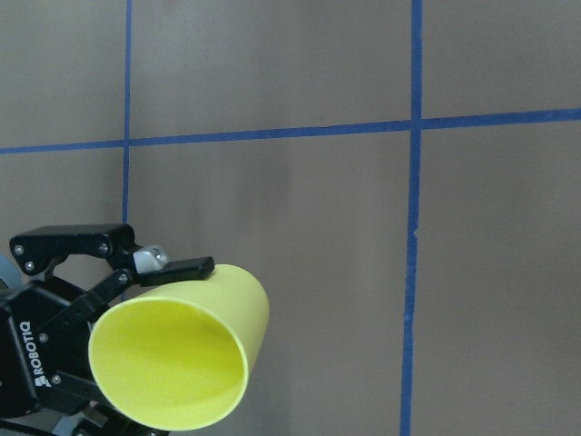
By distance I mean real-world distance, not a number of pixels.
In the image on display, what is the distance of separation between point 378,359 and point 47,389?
291 millimetres

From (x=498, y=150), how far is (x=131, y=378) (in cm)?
33.5

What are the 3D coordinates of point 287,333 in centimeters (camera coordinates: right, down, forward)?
(-0.4, 13.1, 46.8)

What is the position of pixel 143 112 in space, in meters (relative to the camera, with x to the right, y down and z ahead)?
(-0.200, -0.142, 0.571)

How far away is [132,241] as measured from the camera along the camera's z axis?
25.0cm

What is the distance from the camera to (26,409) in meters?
0.246

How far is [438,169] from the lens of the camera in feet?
1.278

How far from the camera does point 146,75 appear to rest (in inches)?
22.35

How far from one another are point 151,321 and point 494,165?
1.008ft

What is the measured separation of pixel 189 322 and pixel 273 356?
0.255 metres

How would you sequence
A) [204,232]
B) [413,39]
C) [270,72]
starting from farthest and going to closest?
[204,232] → [270,72] → [413,39]

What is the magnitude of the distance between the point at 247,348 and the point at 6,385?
0.154 metres

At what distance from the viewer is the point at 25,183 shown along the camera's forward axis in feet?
2.322

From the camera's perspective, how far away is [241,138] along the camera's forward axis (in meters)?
0.494

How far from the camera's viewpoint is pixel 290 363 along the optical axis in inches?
18.37

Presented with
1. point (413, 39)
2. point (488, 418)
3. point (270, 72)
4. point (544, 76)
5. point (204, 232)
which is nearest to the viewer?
point (544, 76)

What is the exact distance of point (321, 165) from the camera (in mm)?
446

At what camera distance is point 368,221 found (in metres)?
0.423

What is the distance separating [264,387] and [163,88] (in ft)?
1.302

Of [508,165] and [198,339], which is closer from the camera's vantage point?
[198,339]

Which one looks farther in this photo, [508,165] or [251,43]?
[251,43]

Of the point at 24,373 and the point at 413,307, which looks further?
the point at 413,307

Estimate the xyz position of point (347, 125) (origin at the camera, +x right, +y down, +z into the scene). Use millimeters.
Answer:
(58, -93, 432)
